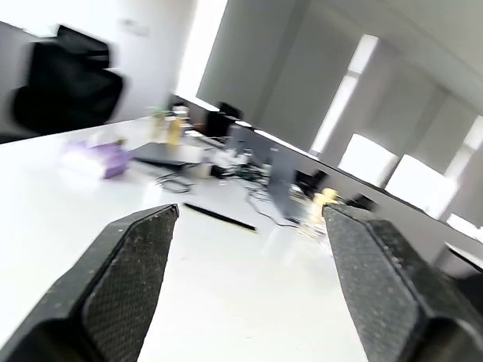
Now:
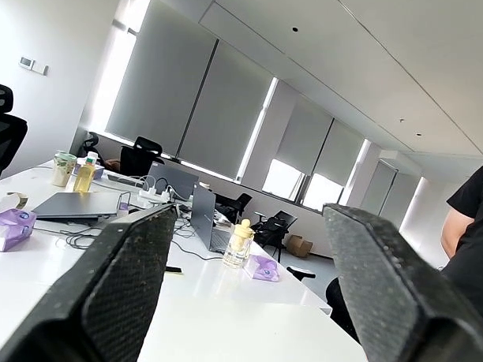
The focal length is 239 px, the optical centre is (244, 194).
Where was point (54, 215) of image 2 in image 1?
[145, 158]
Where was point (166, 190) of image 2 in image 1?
[244, 154]
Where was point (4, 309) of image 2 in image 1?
[97, 228]
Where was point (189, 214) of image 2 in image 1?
[264, 180]
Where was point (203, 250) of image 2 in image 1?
[278, 216]
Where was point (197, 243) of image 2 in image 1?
[273, 208]
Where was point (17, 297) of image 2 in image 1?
[110, 220]
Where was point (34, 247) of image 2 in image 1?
[129, 180]
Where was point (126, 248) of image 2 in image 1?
on the gripper
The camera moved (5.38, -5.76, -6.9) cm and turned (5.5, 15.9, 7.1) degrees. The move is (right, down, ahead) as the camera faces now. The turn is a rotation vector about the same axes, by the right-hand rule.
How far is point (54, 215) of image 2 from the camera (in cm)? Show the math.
In image 1: (145, 158)
Lens distortion: small
With the camera's turn undone = (145, 158) rotated by (-5.5, -15.9, -7.1) degrees = (53, 196)
Parallax in y = 196 - 215 = -19 px
Pixels from centre = 196 - 194 = 2 px
Depth = (focal length * move down - pixels from centre * move ahead) / parallax = (239 * (-5.76) - 2 * (-6.9)) / (-19) = (-1376.64 - (-13.8)) / (-19) = -1362.84 / (-19) = 71.7 cm
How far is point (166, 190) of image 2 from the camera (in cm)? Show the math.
In image 1: (244, 154)
Lens distortion: small
With the camera's turn undone = (244, 154) rotated by (-5.5, -15.9, -7.1) degrees = (173, 181)
Parallax in y = 181 - 190 = -9 px, too small to triangulate
Estimated depth ≈ 152.3 cm
